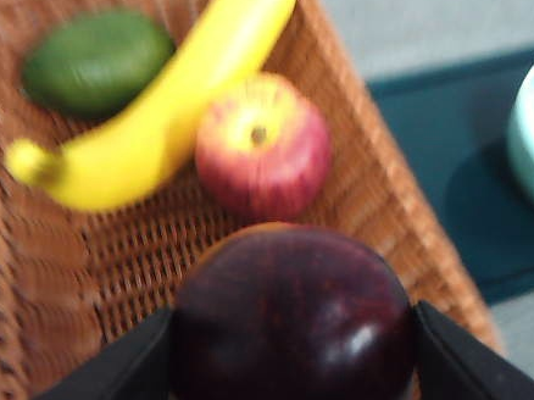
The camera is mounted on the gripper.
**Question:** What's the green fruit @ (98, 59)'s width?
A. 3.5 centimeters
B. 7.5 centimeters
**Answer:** B. 7.5 centimeters

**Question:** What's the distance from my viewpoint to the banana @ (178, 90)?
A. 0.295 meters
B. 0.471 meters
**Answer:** A. 0.295 meters

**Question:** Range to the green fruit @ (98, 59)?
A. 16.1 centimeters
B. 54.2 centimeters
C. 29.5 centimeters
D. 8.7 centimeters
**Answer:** C. 29.5 centimeters

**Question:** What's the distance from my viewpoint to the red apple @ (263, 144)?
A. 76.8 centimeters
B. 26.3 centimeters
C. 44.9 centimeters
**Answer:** B. 26.3 centimeters

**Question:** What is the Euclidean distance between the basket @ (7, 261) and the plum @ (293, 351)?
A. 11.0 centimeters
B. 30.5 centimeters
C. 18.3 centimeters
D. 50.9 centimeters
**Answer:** C. 18.3 centimeters

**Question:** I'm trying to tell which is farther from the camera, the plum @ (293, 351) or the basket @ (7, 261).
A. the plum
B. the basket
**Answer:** B. the basket

